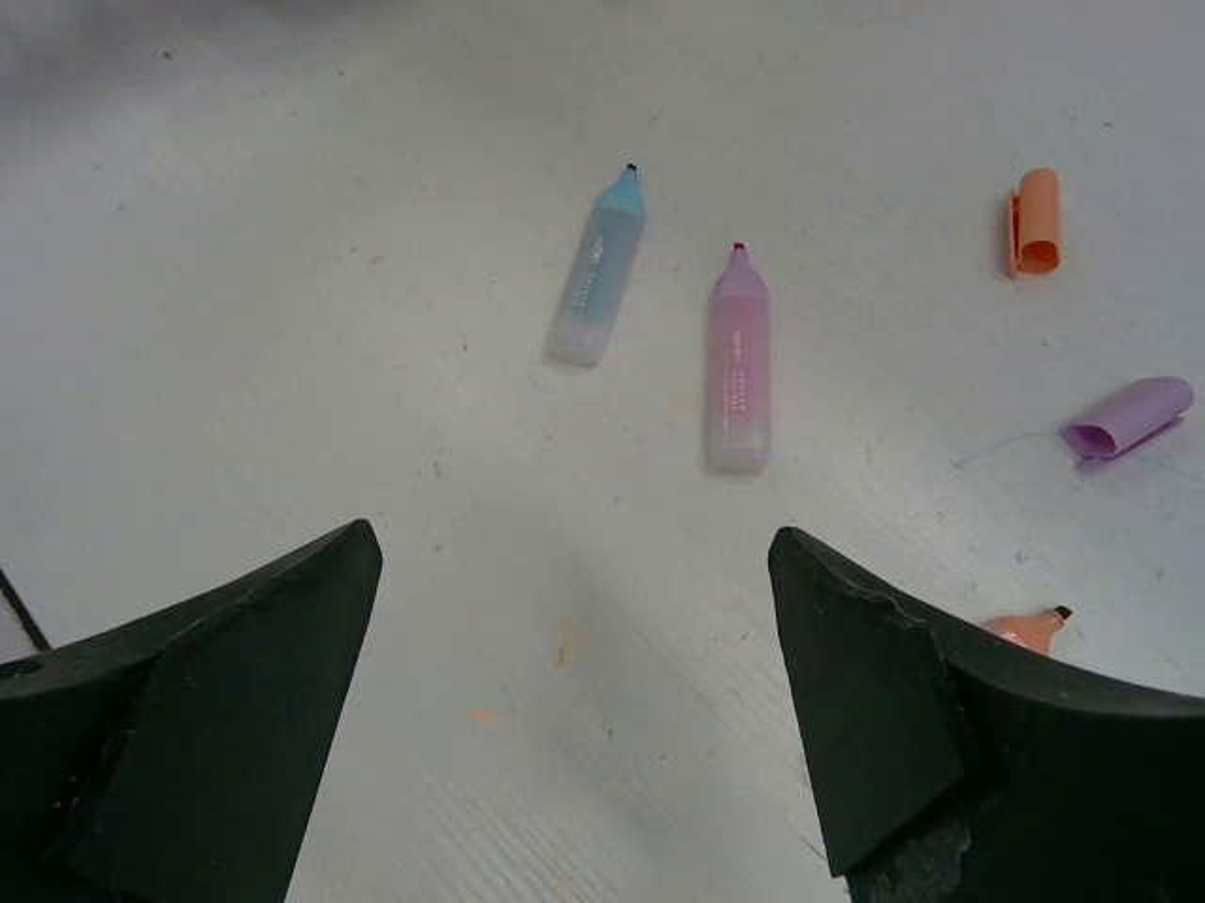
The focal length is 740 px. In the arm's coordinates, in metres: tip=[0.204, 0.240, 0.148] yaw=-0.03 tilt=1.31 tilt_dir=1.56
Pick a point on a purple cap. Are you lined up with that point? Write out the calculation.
Purple cap: at (1149, 405)
Going straight down, the gripper lands at: (616, 654)
Gap right in the image ≈ 0.197 m
Gap up in the image ≈ 0.082 m
Image right, in the arm's axes = (cos(yaw), sin(yaw)) = (cos(-0.03), sin(-0.03)) = (1.000, -0.030)
Image up, in the arm's axes = (-sin(yaw), cos(yaw)) = (0.030, 1.000)
Move = gap right · image right + gap up · image up = 0.197 · (1.000, -0.030) + 0.082 · (0.030, 1.000) = (0.199, 0.076) m
Goal = tip + move = (0.204, 0.240) + (0.199, 0.076) = (0.403, 0.316) m
Distance to move = √(0.199² + 0.076²) = 0.213 m
Lined up (within 0.02 m)? 0.213 ≥ 0.02, so no
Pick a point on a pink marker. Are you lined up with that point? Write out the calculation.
Pink marker: at (739, 396)
Going straight down, the gripper lands at: (616, 654)
Gap right in the image ≈ 0.050 m
Gap up in the image ≈ 0.097 m
Image right, in the arm's axes = (cos(yaw), sin(yaw)) = (cos(-0.03), sin(-0.03)) = (1.000, -0.030)
Image up, in the arm's axes = (-sin(yaw), cos(yaw)) = (0.030, 1.000)
Move = gap right · image right + gap up · image up = 0.050 · (1.000, -0.030) + 0.097 · (0.030, 1.000) = (0.053, 0.096) m
Goal = tip + move = (0.204, 0.240) + (0.053, 0.096) = (0.257, 0.336) m
Distance to move = √(0.053² + 0.096²) = 0.110 m
Lined up (within 0.02 m)? 0.110 ≥ 0.02, so no
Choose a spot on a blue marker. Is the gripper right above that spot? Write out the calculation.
Blue marker: at (595, 283)
Going straight down, the gripper lands at: (616, 654)
Gap right in the image ≈ -0.007 m
Gap up in the image ≈ 0.152 m
Image right, in the arm's axes = (cos(yaw), sin(yaw)) = (cos(-0.03), sin(-0.03)) = (1.000, -0.030)
Image up, in the arm's axes = (-sin(yaw), cos(yaw)) = (0.030, 1.000)
Move = gap right · image right + gap up · image up = -0.007 · (1.000, -0.030) + 0.152 · (0.030, 1.000) = (-0.002, 0.152) m
Goal = tip + move = (0.204, 0.240) + (-0.002, 0.152) = (0.202, 0.392) m
Distance to move = √((-0.002)² + 0.152²) = 0.152 m
Lined up (within 0.02 m)? 0.152 ≥ 0.02, so no
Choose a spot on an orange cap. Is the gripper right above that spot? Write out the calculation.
Orange cap: at (1036, 234)
Going straight down, the gripper lands at: (616, 654)
Gap right in the image ≈ 0.173 m
Gap up in the image ≈ 0.160 m
Image right, in the arm's axes = (cos(yaw), sin(yaw)) = (cos(-0.03), sin(-0.03)) = (1.000, -0.030)
Image up, in the arm's axes = (-sin(yaw), cos(yaw)) = (0.030, 1.000)
Move = gap right · image right + gap up · image up = 0.173 · (1.000, -0.030) + 0.160 · (0.030, 1.000) = (0.178, 0.155) m
Goal = tip + move = (0.204, 0.240) + (0.178, 0.155) = (0.382, 0.395) m
Distance to move = √(0.178² + 0.155²) = 0.236 m
Lined up (within 0.02 m)? 0.236 ≥ 0.02, so no
